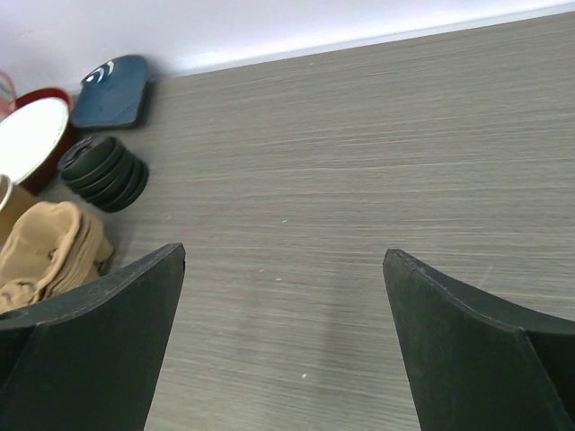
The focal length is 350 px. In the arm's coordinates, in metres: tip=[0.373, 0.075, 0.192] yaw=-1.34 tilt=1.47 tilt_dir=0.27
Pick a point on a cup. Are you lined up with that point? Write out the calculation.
Cup: at (16, 199)
Spot straight below the gripper: (356, 350)
Offset right in the image ≈ -0.391 m
Offset up in the image ≈ 0.188 m
Image right, in the arm's axes = (cos(yaw), sin(yaw)) = (cos(-1.34), sin(-1.34)) = (0.229, -0.973)
Image up, in the arm's axes = (-sin(yaw), cos(yaw)) = (0.973, 0.229)
Move = offset right × image right + offset up × image up = -0.391 × (0.229, -0.973) + 0.188 × (0.973, 0.229) = (0.093, 0.423) m
New position = tip + move = (0.373, 0.075) + (0.093, 0.423) = (0.466, 0.498) m
Length of the move = √(0.093² + 0.423²) = 0.433 m
Lined up (within 0.02 m)? 0.433 ≥ 0.02, so no
